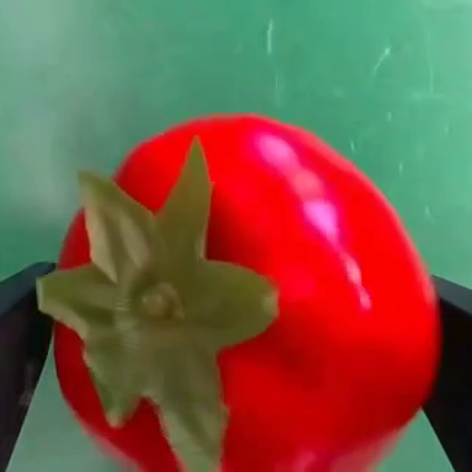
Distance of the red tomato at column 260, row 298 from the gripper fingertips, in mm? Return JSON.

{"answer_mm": 43}

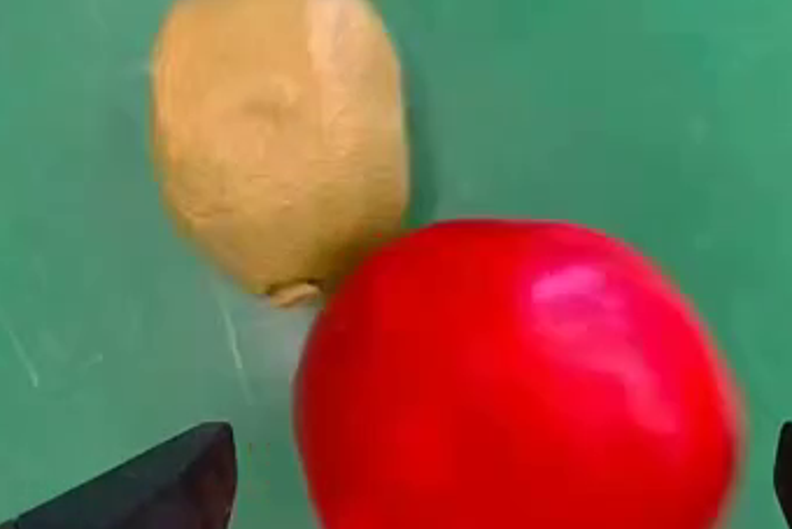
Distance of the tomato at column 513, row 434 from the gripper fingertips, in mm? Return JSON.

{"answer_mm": 11}

